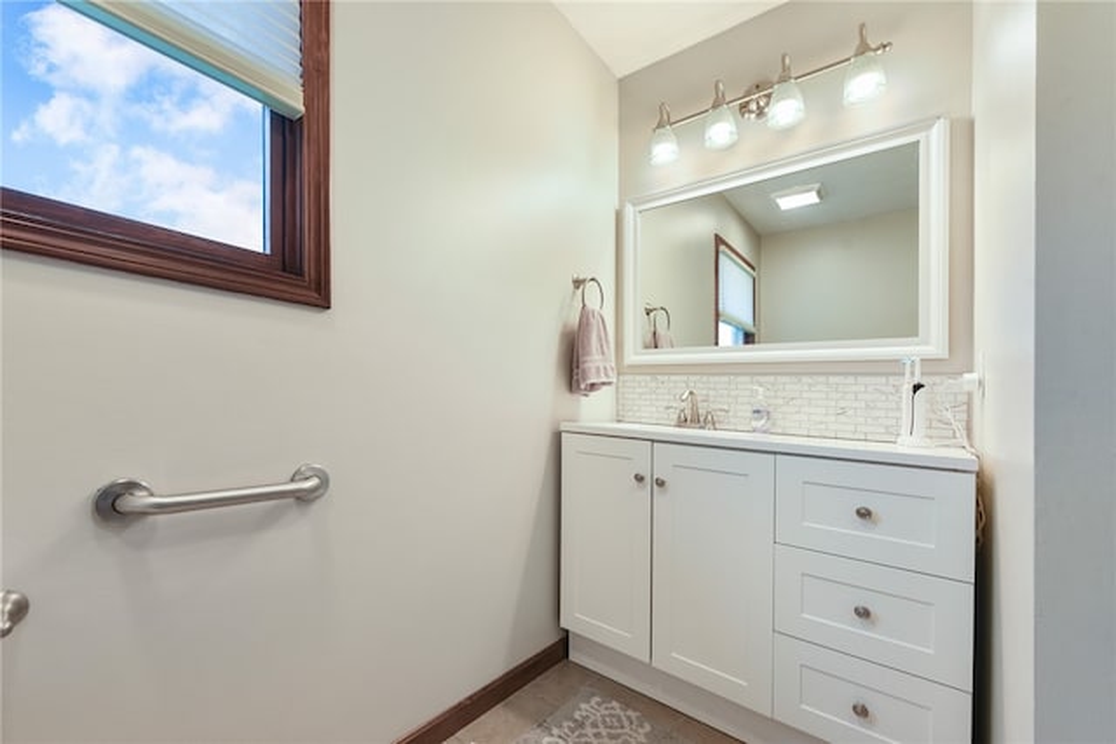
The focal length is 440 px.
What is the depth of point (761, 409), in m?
1.619
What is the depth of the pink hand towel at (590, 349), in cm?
172.8
